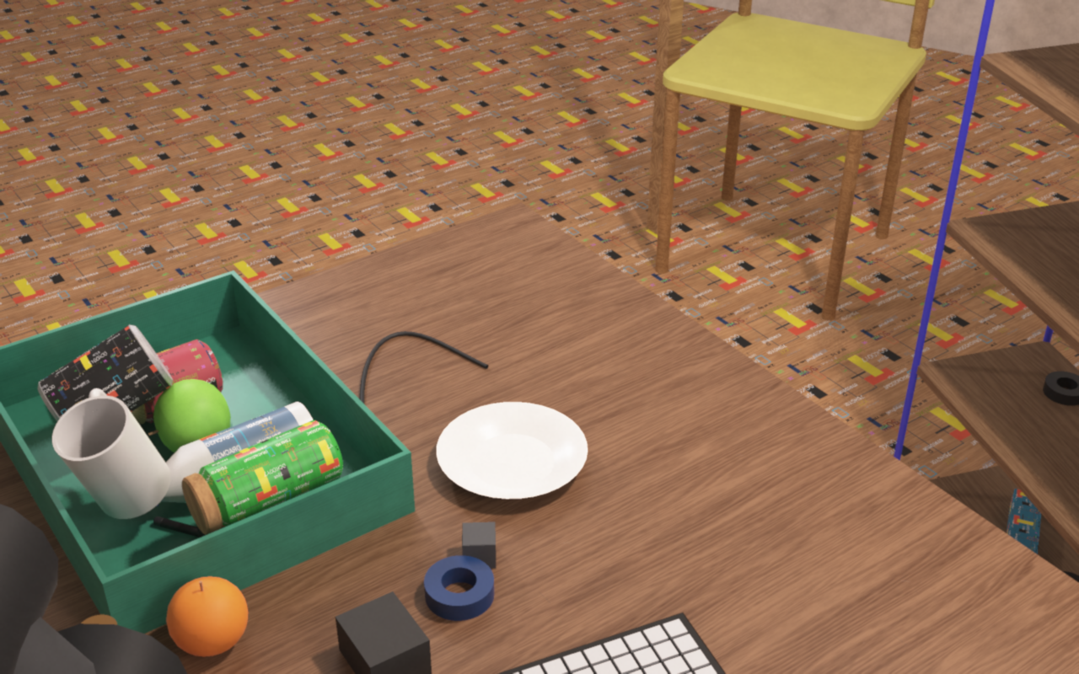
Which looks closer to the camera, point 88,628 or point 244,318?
point 88,628

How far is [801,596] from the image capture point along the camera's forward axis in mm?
1191

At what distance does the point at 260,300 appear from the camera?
1.458 m

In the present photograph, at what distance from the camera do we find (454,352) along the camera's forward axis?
150.2 cm

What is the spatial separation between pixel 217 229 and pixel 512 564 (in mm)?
1990

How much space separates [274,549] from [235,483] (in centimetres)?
7.4

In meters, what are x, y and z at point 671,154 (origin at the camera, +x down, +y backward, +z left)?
(-0.377, -2.703, -0.272)

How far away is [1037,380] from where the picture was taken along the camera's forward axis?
207.9cm

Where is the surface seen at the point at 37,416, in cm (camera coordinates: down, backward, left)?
(8.5, -140.2, 53.7)

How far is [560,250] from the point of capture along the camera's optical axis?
66.68 inches

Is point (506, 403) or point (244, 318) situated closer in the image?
point (506, 403)

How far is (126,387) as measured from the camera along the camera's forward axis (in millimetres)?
1278

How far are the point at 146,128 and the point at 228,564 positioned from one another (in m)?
2.527

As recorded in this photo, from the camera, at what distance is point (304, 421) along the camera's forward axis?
1.307 metres

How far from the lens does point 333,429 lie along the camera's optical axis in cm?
138.5

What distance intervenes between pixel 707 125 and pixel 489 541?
2.450 meters

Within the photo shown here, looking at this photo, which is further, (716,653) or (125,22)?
(125,22)

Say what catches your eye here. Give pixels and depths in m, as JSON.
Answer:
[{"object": "mug", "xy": [118, 468], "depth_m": 1.168}]
